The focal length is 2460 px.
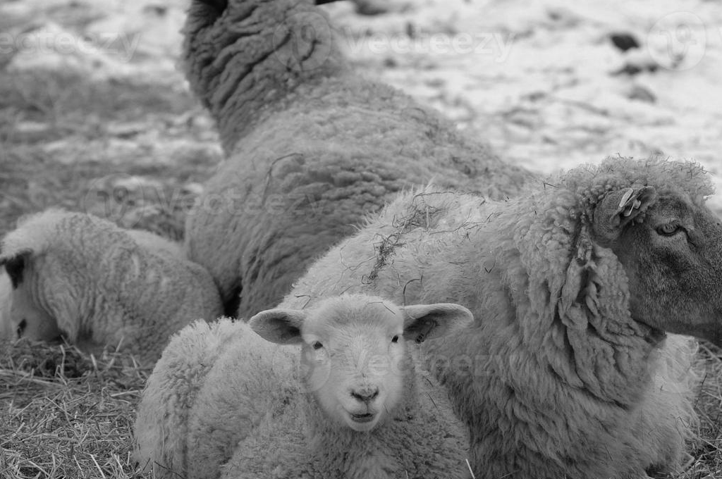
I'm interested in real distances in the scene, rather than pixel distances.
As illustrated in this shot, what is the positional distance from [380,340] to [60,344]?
4.28 m

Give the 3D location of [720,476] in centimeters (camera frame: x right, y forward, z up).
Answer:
(130, 888, -85)

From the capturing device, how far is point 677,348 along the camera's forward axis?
928cm

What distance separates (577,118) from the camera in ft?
56.2

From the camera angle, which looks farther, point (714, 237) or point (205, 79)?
point (205, 79)

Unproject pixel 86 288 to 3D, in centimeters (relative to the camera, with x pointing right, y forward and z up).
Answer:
(-128, 1148, -23)

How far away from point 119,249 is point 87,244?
161 mm

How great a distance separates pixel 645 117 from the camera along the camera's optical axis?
17.2 meters

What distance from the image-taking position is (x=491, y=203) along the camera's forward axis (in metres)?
9.56

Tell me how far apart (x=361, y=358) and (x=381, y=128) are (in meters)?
4.34

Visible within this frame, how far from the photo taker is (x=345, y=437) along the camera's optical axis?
780 centimetres

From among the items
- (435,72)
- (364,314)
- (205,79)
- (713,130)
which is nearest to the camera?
(364,314)

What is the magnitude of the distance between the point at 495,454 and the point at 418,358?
42 cm

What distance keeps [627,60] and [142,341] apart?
7.74 metres

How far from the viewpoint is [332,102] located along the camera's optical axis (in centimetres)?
1257

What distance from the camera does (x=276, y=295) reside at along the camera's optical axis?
434 inches

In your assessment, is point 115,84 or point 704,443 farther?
point 115,84

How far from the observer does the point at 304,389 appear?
7.99 meters

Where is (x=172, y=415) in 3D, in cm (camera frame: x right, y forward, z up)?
(-67, 874, -62)

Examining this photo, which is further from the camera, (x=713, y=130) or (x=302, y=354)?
(x=713, y=130)

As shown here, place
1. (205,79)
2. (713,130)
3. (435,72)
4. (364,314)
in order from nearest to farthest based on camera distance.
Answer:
(364,314)
(205,79)
(713,130)
(435,72)

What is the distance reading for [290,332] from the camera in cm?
802

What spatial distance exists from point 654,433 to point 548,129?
833cm
